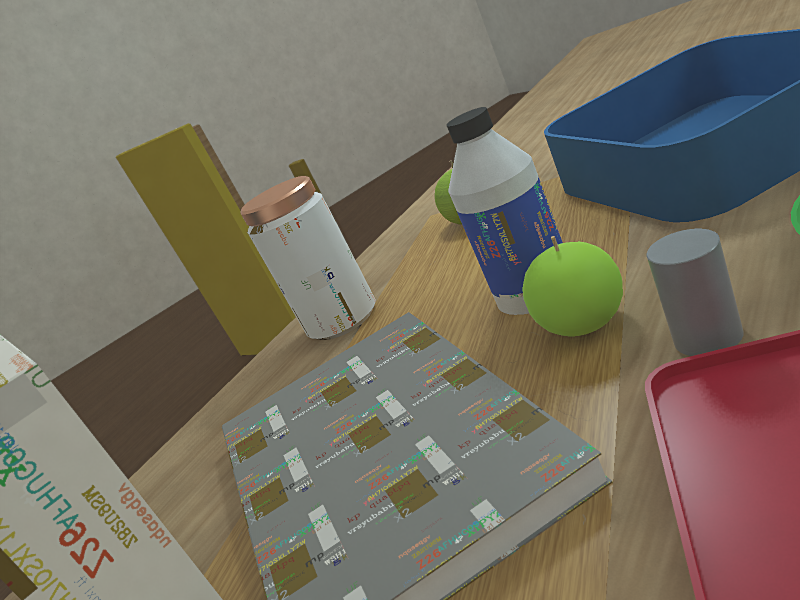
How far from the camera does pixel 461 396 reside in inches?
15.82

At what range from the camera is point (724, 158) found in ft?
1.581

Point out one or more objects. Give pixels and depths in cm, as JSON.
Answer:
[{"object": "cylinder", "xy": [695, 291], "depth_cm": 35.1}, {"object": "bin", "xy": [682, 112], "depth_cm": 71.0}]

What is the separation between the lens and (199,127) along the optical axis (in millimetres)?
2388

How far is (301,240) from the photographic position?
559 millimetres

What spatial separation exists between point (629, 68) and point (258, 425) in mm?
808

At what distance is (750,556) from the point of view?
0.256 metres

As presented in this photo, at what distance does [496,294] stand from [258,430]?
20.2 cm

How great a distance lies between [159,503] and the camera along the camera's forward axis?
48.5 centimetres

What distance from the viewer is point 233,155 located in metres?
3.898

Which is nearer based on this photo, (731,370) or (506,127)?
(731,370)

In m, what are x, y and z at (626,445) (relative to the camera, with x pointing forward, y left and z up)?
(0.337, -0.115, -0.074)

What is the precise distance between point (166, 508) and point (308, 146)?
3.839 m

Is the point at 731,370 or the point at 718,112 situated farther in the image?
the point at 718,112

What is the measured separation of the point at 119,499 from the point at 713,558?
0.246 meters

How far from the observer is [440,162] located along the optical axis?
13.223 ft

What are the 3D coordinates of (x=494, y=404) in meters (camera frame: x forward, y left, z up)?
(0.381, -0.054, -0.060)
